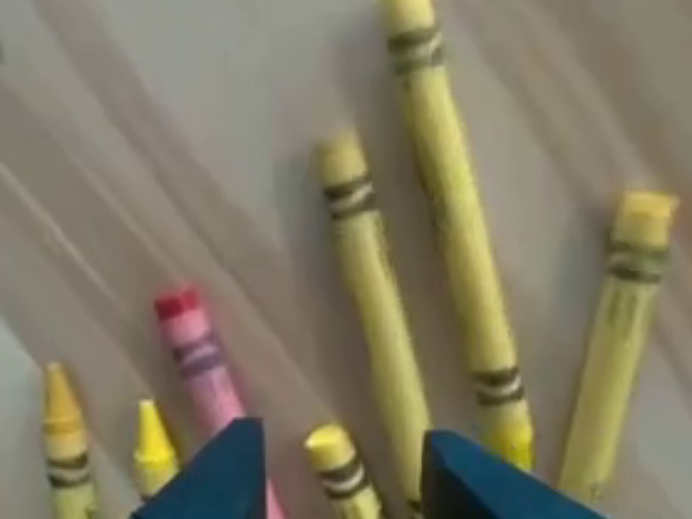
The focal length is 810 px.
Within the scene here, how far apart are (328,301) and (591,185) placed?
52 mm

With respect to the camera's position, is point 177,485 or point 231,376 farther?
point 231,376

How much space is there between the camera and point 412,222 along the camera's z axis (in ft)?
0.500

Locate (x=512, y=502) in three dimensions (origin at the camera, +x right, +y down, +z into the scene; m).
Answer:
(0.017, 0.025, 0.082)

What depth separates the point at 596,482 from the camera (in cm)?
15.7

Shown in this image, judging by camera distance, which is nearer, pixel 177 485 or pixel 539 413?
pixel 177 485

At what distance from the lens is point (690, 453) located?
156mm

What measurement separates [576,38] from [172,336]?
91 mm

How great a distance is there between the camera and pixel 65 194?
0.156 m

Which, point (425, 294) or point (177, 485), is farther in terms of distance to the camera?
point (425, 294)

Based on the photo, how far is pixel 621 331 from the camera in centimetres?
15.1

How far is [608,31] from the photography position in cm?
14.5

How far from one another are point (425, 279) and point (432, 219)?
0.011 metres

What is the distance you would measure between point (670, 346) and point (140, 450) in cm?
10.5

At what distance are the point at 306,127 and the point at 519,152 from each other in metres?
0.039

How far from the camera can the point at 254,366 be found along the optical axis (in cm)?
15.9

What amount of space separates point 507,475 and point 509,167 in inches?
2.89

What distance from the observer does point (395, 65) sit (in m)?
0.147

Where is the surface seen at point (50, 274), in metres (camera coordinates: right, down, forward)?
(-0.059, 0.003, 0.158)

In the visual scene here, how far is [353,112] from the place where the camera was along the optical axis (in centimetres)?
15.0

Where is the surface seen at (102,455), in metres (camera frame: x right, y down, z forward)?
(-0.051, 0.041, 0.164)
